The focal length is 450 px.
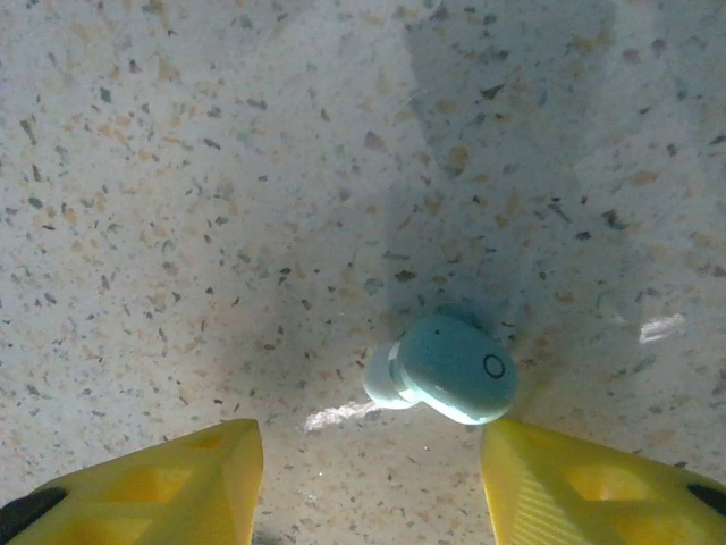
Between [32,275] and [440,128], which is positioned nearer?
[440,128]

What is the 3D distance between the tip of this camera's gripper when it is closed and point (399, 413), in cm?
0.8

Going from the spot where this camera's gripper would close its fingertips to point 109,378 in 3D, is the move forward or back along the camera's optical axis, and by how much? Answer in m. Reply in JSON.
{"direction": "forward", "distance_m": 0.020}

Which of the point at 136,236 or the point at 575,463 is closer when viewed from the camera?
the point at 575,463

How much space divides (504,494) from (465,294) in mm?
37

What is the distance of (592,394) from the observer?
0.082 meters

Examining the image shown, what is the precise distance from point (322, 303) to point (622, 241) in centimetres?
5.4

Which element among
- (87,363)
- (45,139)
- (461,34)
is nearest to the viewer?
(461,34)

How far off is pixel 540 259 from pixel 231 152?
57 mm

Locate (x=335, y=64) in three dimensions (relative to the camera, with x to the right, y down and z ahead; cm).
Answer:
(-0.5, -3.4, 7.0)

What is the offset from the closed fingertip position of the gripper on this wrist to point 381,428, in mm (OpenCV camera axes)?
(2, -1, 5)

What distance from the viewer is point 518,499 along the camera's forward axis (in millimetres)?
73

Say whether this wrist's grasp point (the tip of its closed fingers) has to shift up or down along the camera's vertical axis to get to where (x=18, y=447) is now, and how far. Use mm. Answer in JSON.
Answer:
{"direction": "down", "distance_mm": 19}

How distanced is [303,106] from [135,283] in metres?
0.056

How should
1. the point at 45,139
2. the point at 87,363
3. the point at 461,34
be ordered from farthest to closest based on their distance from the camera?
1. the point at 87,363
2. the point at 45,139
3. the point at 461,34

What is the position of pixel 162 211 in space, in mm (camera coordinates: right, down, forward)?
(-41, -13, 89)

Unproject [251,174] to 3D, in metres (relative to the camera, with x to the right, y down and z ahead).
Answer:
(-0.021, -0.019, 0.081)

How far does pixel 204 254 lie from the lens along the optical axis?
91mm

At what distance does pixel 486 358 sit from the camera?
2.91 inches

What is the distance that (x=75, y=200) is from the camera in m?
0.094

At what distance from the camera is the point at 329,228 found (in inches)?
3.21

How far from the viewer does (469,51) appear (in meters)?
0.065

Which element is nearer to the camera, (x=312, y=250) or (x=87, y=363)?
(x=312, y=250)

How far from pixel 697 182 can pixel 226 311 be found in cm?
8.7

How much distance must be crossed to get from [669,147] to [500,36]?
0.029 metres

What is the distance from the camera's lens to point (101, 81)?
81 millimetres

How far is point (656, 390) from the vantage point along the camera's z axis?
7.8 centimetres
